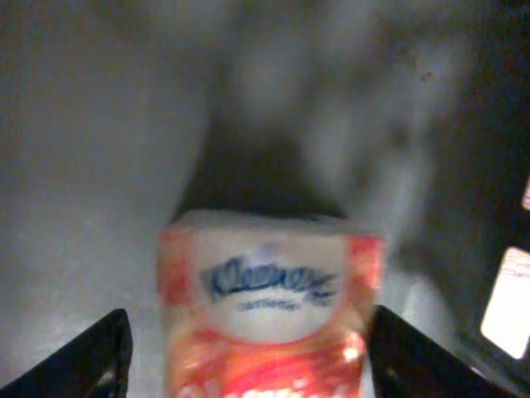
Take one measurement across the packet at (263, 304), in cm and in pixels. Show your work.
Physical span ≈ 4.7 cm
Endpoints: (162, 304), (373, 304)
Span in the image = 373 − 162 = 211 px
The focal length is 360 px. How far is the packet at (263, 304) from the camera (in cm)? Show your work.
Distance = focal length × physical span ÷ span in the image = 360 × 4.7 ÷ 211 = 8.0 cm
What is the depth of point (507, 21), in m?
0.088
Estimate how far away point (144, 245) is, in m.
0.103
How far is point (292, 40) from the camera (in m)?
0.092
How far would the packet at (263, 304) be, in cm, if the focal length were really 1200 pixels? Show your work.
Distance = focal length × physical span ÷ span in the image = 1200 × 4.7 ÷ 211 = 26.7 cm
